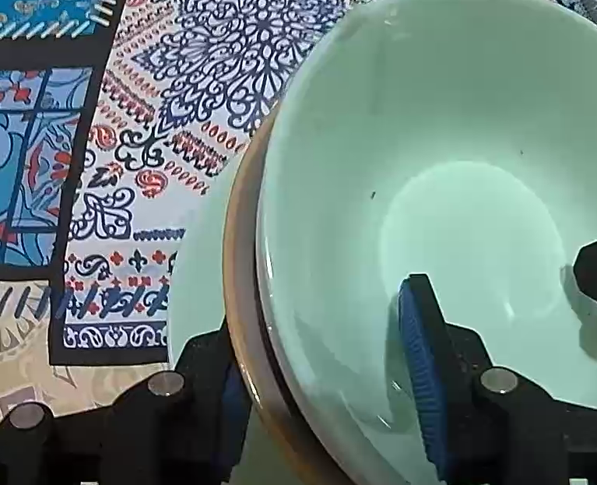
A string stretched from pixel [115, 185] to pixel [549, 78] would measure 18 centimeters.
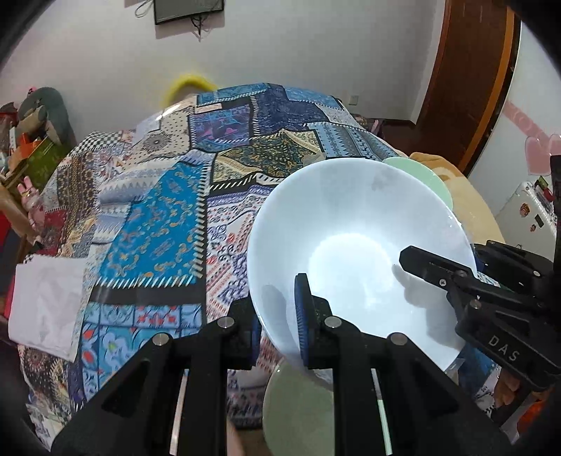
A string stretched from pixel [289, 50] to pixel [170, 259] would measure 146 centimeters.
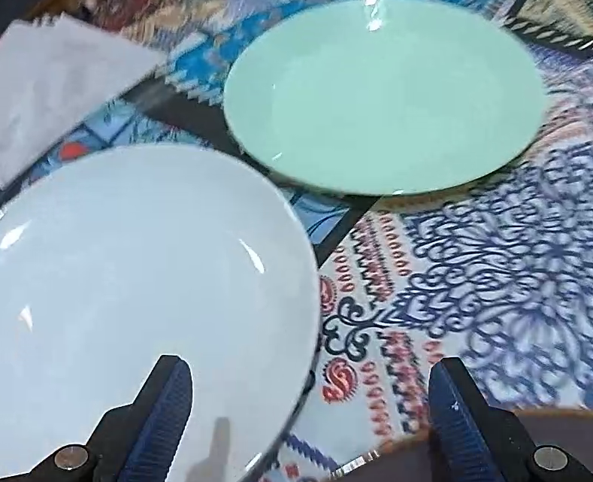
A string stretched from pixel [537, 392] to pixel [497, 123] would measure 14 centimeters.
